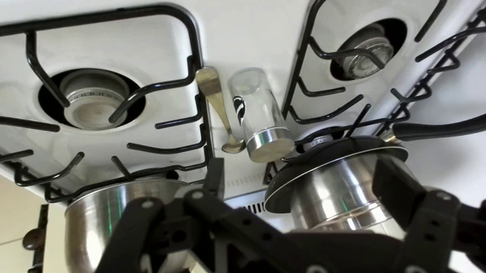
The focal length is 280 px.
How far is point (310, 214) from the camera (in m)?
0.389
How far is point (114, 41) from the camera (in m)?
0.242
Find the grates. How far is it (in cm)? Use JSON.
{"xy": [167, 84], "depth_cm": 24.5}
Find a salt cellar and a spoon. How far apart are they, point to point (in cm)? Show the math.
Salt cellar: pixel (262, 113), depth ≈ 27.6 cm
Spoon: pixel (218, 102), depth ≈ 31.7 cm
Difference across the image ≈ 5.0 cm
Depth difference = 31.7 − 27.6 = 4.1 cm
Straight-line distance = √(difference across the image² + depth difference²) = √(5.0² + 4.1²) = 6.5 cm
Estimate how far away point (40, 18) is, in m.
0.204
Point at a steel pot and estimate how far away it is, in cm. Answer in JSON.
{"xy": [322, 190], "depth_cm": 38.2}
